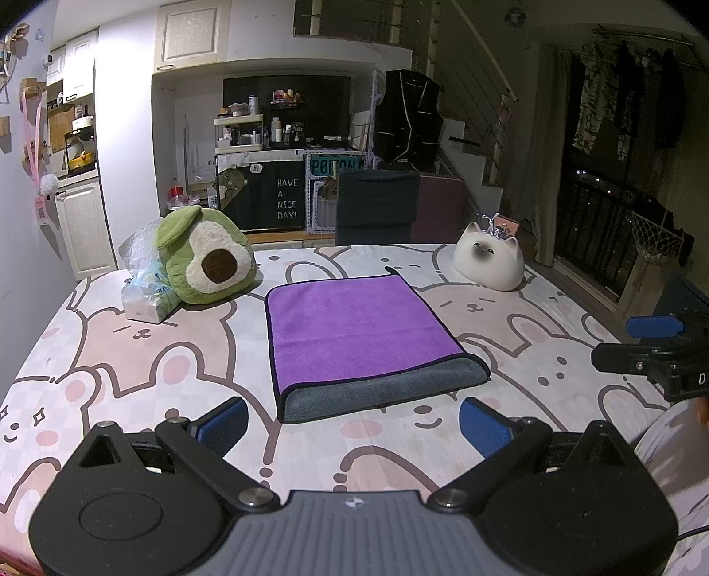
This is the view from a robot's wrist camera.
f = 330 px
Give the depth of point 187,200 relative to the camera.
It's roughly 201.8 cm from the lens.
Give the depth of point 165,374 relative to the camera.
It's roughly 42.4 cm from the lens.
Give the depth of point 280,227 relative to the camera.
It's roughly 226.6 cm from the lens.
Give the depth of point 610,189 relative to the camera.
It's roughly 203.4 cm from the lens.
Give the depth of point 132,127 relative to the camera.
It's roughly 147.7 cm from the lens.
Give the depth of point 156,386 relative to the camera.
It's roughly 40.4 cm from the lens.
